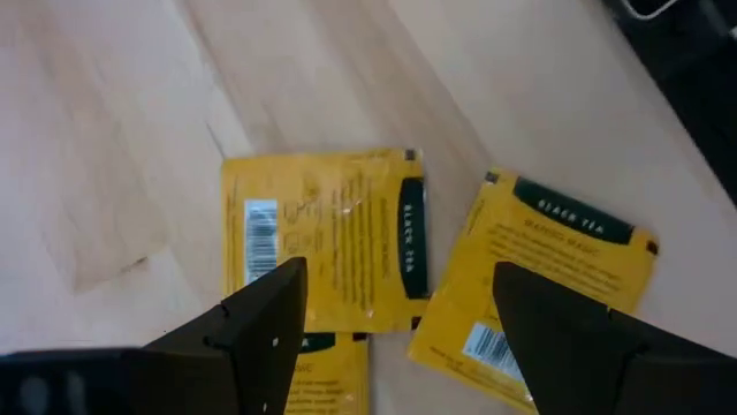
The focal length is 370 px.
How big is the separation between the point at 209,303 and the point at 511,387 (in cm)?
11.5

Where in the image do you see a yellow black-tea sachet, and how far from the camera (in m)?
(326, 240), 0.137 m

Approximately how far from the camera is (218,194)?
5.69 inches

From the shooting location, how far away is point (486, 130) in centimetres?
14.0

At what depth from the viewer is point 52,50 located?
0.497 feet

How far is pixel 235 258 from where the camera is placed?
138mm

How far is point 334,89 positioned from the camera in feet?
0.47

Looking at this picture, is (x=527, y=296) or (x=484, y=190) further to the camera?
(x=484, y=190)

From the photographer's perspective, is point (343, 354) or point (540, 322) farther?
point (343, 354)

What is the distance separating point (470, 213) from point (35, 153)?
0.572ft

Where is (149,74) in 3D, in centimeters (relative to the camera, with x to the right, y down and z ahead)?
(-8.9, -5.5, 14.9)

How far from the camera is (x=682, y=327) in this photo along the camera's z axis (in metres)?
0.13

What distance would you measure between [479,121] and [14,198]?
18.7 centimetres

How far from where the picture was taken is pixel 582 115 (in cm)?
13.8

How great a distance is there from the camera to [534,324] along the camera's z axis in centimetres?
8.4

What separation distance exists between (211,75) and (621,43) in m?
0.16

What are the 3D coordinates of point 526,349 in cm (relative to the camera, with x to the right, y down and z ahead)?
(3.7, 3.3, 8.8)
